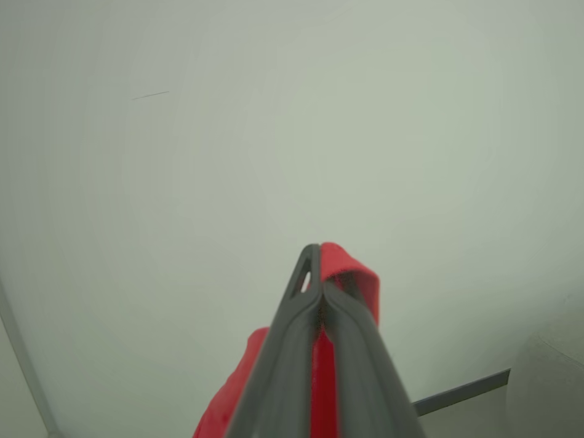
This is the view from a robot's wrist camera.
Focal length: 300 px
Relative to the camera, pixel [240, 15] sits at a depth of 59.6 cm.
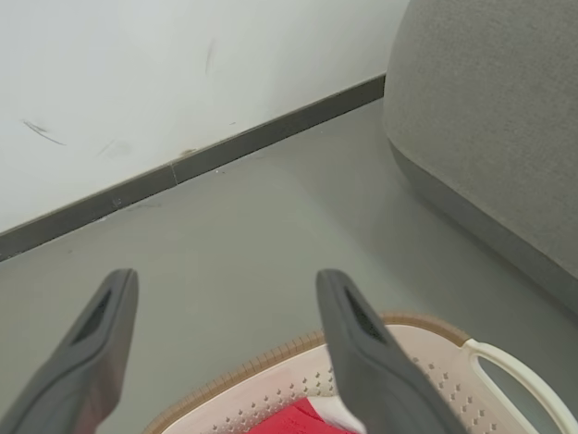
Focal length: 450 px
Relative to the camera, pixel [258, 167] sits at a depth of 80.3 cm.
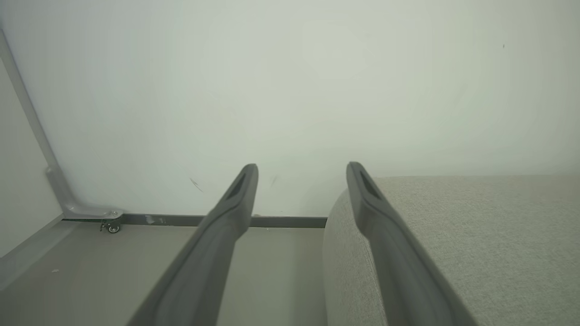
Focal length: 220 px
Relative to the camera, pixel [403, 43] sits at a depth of 54.3 cm.
